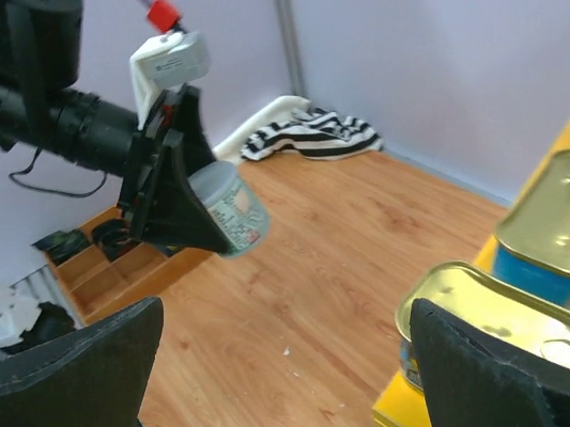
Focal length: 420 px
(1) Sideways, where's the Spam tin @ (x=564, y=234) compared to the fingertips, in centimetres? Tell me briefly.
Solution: Laterally, the Spam tin @ (x=564, y=234) lies away from the gripper tips by 14.1cm to the right.
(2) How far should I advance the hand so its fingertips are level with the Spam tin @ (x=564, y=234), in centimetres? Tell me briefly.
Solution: To be level with the Spam tin @ (x=564, y=234), the gripper must still advance 6.3cm.
